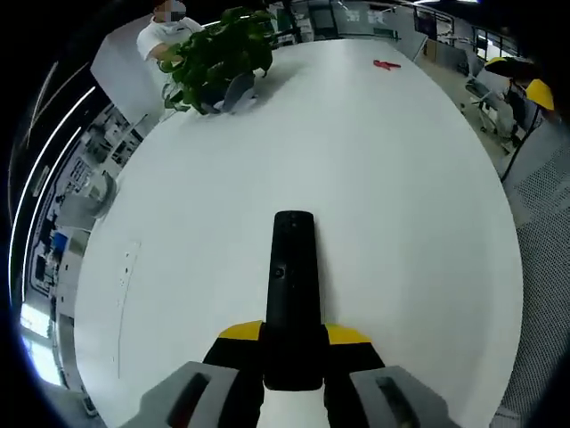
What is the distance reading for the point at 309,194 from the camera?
203mm

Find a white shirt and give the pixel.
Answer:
(160, 31)

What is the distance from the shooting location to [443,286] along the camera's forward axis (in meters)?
0.125

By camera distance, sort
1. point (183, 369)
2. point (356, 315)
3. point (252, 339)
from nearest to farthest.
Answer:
1. point (183, 369)
2. point (252, 339)
3. point (356, 315)

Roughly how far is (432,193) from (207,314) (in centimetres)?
27.9

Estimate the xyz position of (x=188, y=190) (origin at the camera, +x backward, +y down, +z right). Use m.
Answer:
(-0.268, -0.063, -0.174)

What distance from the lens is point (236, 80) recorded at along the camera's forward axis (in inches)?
11.18

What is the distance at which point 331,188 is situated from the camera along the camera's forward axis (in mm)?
199

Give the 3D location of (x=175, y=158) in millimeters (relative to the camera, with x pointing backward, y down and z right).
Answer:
(-343, -160, -270)

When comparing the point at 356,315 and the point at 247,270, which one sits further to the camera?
the point at 247,270

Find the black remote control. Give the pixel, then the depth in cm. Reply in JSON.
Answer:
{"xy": [292, 290], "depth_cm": 11.7}

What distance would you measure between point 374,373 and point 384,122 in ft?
0.992

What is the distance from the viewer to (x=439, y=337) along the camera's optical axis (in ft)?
0.349

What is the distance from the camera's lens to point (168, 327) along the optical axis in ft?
0.563

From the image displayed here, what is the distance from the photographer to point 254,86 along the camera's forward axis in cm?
43.5

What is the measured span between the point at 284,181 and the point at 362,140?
4.80 inches

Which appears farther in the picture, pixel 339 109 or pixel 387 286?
pixel 339 109

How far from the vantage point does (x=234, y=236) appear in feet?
0.665

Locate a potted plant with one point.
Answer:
[217, 55]

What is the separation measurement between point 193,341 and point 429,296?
241mm

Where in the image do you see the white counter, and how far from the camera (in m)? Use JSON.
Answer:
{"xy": [393, 187], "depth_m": 0.181}
